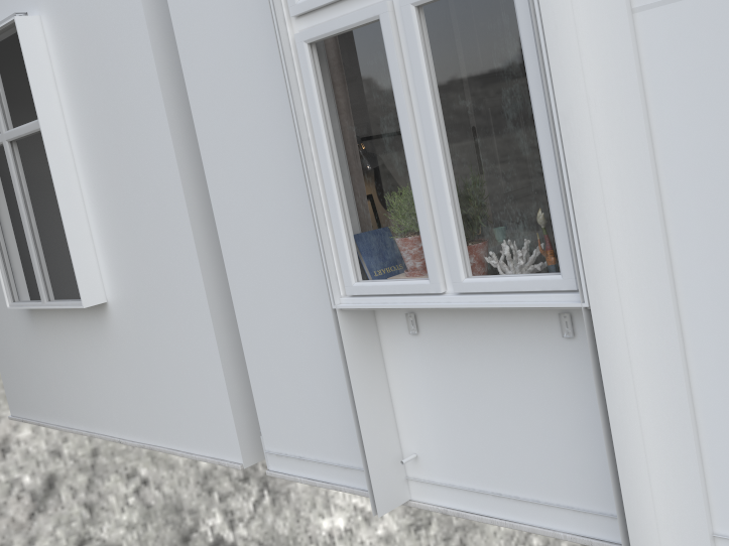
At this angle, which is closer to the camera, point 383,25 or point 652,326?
point 652,326

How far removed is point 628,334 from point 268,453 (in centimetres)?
206

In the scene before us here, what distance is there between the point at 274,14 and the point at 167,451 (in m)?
2.56

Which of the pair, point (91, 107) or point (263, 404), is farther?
point (91, 107)

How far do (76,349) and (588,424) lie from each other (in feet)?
11.5

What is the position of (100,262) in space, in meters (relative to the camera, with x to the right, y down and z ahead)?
(-1.39, -0.06, 4.84)

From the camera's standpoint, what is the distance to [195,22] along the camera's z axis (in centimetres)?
371

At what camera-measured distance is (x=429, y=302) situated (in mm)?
2866

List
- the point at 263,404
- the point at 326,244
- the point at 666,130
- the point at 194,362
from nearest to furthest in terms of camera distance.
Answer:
the point at 666,130 < the point at 326,244 < the point at 263,404 < the point at 194,362

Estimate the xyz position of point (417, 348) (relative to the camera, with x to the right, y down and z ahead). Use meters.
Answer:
(0.19, 0.27, 3.18)

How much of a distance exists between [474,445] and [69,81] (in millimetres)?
2892

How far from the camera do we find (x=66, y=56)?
15.1ft

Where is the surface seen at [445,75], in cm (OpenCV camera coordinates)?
(24, -59, 264)

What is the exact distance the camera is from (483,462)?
307 centimetres

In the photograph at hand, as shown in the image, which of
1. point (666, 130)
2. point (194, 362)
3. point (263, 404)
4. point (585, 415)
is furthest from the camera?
point (194, 362)

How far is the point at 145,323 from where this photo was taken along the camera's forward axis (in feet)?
15.2

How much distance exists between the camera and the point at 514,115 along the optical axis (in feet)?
8.16

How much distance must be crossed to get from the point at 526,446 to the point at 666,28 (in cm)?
139

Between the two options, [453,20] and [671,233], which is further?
[453,20]

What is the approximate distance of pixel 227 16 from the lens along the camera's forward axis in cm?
354

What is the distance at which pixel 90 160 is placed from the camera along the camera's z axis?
183 inches

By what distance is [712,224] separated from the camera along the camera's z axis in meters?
2.25

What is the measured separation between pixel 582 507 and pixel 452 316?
29.2 inches
